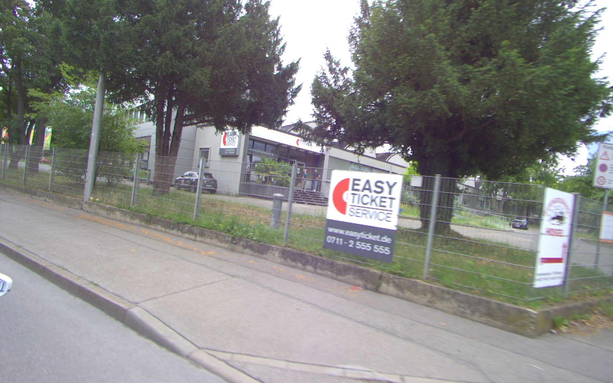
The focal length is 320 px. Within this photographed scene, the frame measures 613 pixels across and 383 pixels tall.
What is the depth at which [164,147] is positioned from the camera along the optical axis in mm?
11037

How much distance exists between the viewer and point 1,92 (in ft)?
64.6

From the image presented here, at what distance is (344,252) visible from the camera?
523 cm

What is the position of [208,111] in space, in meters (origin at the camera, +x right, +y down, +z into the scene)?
(-3.61, -3.11, 11.45)

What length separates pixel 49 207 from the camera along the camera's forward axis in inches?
372

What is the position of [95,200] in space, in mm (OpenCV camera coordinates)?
(-6153, 8, 9148)

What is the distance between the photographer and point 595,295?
5.19 meters

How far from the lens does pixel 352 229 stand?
16.9ft

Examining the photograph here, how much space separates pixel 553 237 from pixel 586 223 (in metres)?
1.19

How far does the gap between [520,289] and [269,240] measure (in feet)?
13.6

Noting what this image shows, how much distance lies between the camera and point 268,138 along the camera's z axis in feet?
79.9

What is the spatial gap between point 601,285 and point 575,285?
4.01ft

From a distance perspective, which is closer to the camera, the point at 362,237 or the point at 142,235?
the point at 362,237

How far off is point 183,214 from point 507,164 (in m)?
8.95

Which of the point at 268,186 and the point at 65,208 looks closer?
the point at 65,208

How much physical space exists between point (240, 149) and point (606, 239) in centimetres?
2086

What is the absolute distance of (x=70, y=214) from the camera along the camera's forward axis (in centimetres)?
868

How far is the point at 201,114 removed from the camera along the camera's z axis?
38.3ft

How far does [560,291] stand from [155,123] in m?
11.4

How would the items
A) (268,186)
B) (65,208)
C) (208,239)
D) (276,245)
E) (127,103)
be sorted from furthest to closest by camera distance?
(268,186), (127,103), (65,208), (208,239), (276,245)

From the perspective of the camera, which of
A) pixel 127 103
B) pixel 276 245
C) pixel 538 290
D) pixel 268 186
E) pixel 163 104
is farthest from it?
pixel 268 186

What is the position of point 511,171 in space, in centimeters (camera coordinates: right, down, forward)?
(581, -79, 898)

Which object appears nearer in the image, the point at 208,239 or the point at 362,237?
the point at 362,237
